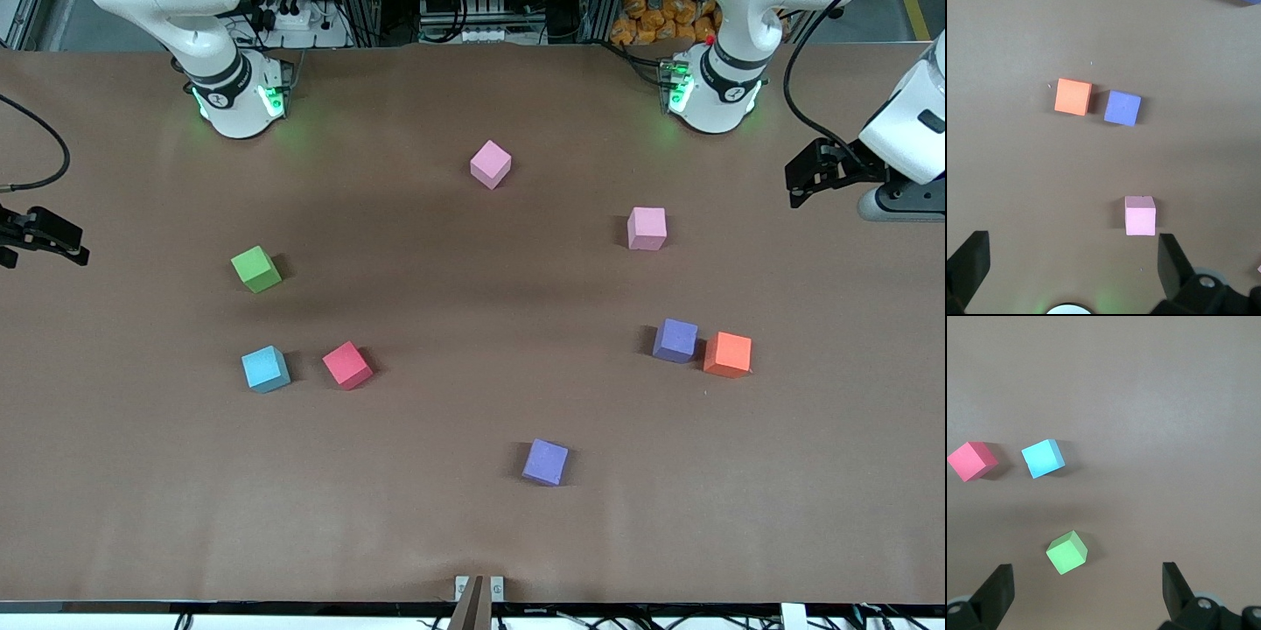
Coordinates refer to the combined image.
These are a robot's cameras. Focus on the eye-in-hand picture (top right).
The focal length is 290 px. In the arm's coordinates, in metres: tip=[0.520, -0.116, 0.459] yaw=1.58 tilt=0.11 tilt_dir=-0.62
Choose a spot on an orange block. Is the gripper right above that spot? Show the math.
Orange block: pixel (1073, 97)
Going straight down, the gripper lands at: (1100, 130)
Offset right in the picture ~ -0.050 m
Offset up in the picture ~ 0.074 m
Picture right, in the arm's axes = (cos(yaw), sin(yaw)) = (cos(1.58), sin(1.58)) = (-0.009, 1.000)
Picture up, in the arm's axes = (-sin(yaw), cos(yaw)) = (-1.000, -0.009)
Move = offset right * picture right + offset up * picture up = -0.050 * (-0.009, 1.000) + 0.074 * (-1.000, -0.009) = (-0.074, -0.051) m
Goal = tip + move = (0.520, -0.116) + (-0.074, -0.051) = (0.446, -0.167) m
Length of the move = sqrt((-0.074)**2 + (-0.051)**2) = 0.090 m
Lined up (within 0.02 m)? 0.090 >= 0.02, so no
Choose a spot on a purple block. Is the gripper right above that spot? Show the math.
Purple block: pixel (1122, 108)
Going straight down, the gripper lands at: (1100, 130)
Offset right in the picture ~ 0.043 m
Offset up in the picture ~ 0.052 m
Picture right, in the arm's axes = (cos(yaw), sin(yaw)) = (cos(1.58), sin(1.58)) = (-0.009, 1.000)
Picture up, in the arm's axes = (-sin(yaw), cos(yaw)) = (-1.000, -0.009)
Move = offset right * picture right + offset up * picture up = 0.043 * (-0.009, 1.000) + 0.052 * (-1.000, -0.009) = (-0.052, 0.043) m
Goal = tip + move = (0.520, -0.116) + (-0.052, 0.043) = (0.468, -0.073) m
Length of the move = sqrt((-0.052)**2 + 0.043**2) = 0.067 m
Lined up (within 0.02 m)? 0.067 >= 0.02, so no
